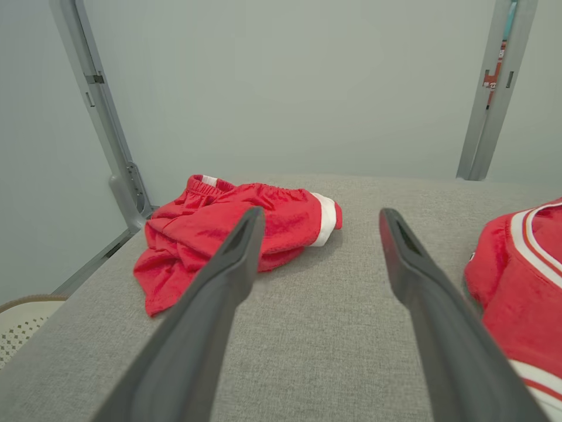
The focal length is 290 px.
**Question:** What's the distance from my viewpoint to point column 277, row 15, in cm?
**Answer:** about 60.7 cm

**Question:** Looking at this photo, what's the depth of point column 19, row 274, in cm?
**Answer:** about 59.9 cm

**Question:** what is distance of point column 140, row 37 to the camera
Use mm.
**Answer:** about 707 mm

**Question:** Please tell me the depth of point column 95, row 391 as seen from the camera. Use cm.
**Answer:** about 20.8 cm

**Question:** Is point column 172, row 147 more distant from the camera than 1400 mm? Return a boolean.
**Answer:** false

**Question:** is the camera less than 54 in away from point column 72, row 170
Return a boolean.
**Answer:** true

